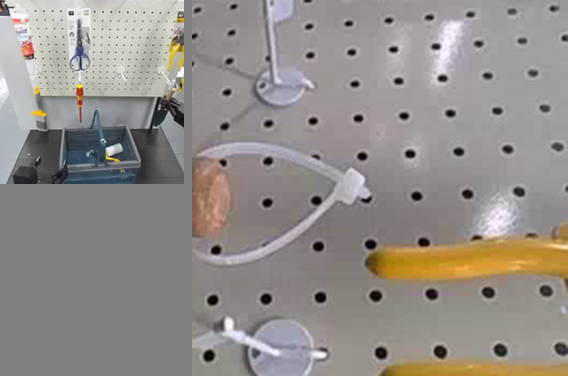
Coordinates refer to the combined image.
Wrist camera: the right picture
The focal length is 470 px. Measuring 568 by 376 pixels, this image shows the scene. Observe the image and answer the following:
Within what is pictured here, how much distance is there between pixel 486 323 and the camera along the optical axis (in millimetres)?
251

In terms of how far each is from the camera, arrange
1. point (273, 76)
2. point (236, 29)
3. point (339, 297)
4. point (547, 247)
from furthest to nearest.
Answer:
point (236, 29), point (273, 76), point (339, 297), point (547, 247)

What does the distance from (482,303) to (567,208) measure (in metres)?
0.076

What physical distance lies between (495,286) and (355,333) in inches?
3.06

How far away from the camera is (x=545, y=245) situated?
6.94 inches

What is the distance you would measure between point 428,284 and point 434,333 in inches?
1.01

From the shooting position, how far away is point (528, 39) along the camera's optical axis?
35.0 cm

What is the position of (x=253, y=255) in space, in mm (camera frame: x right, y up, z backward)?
(-70, -38, -251)

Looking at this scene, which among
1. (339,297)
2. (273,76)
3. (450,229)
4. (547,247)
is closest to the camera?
(547,247)

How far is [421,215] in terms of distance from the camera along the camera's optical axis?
276 millimetres

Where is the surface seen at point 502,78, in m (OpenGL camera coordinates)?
(0.076, 0.071, -0.331)

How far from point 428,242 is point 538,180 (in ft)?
0.252

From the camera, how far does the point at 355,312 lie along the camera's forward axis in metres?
0.244

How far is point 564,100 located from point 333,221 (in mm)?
168

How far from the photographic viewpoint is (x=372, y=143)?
0.297 m

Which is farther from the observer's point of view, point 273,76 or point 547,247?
point 273,76

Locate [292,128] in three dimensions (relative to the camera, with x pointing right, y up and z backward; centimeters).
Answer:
(-5.7, 3.8, -29.7)

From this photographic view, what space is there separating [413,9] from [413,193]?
0.505 feet

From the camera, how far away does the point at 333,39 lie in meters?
0.338

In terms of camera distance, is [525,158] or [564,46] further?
[564,46]

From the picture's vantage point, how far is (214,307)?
236mm

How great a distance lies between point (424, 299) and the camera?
252mm

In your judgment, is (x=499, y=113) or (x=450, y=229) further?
(x=499, y=113)
